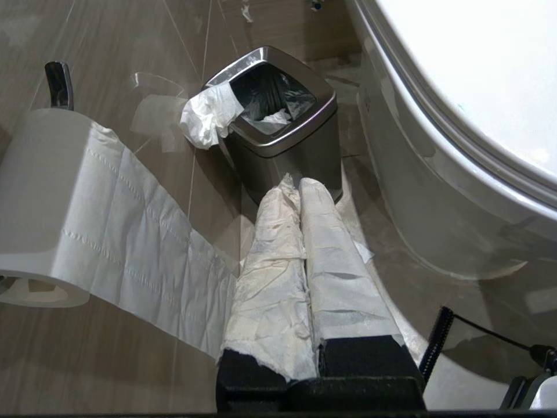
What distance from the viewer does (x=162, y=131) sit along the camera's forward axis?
0.53 metres

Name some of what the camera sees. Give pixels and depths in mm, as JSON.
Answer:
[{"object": "toilet roll", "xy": [44, 203], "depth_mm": 189}]

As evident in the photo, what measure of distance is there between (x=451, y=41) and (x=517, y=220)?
19.7cm

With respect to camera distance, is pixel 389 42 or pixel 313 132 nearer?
pixel 389 42

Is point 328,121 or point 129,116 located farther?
point 328,121

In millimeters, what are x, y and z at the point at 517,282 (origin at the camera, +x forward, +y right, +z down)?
(680, 417, 129)

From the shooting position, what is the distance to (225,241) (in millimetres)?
765

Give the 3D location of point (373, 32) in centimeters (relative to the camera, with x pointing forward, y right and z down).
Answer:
(49.4, 12.1, -22.6)

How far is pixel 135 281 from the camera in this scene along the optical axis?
0.24 metres

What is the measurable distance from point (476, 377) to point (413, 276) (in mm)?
193

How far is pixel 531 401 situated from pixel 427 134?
0.30 meters

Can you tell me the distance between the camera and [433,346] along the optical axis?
0.65 meters

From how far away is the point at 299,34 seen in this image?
1.06 meters

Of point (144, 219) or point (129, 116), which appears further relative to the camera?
point (129, 116)

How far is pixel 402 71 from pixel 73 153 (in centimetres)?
36.5

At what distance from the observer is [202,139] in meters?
0.63

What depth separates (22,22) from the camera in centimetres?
28.8

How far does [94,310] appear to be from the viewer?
337 millimetres
